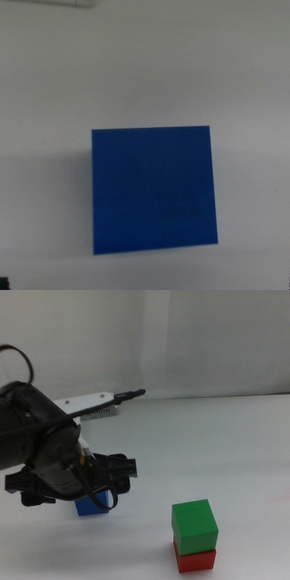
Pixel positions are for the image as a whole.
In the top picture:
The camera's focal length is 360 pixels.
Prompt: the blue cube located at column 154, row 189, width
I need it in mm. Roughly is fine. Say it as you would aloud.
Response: Forty-nine millimetres

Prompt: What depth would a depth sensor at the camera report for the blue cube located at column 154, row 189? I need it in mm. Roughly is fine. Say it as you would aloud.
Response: One hundred forty-seven millimetres

